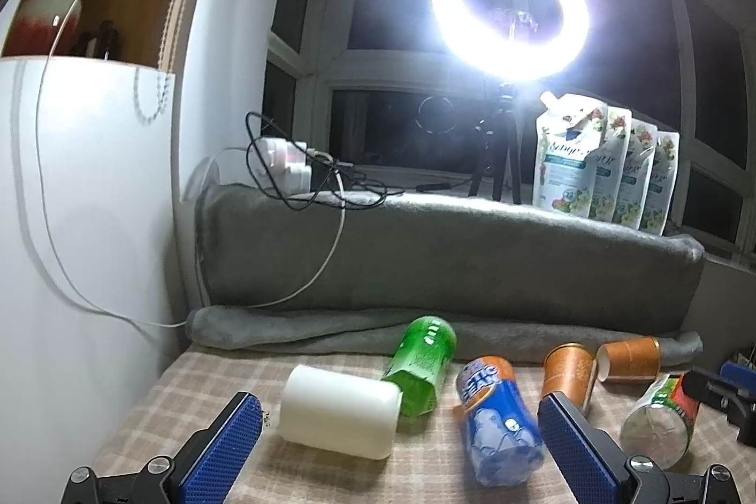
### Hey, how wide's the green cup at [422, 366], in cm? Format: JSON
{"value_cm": 5.8}

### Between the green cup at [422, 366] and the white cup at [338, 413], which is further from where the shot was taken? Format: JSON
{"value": "green cup"}

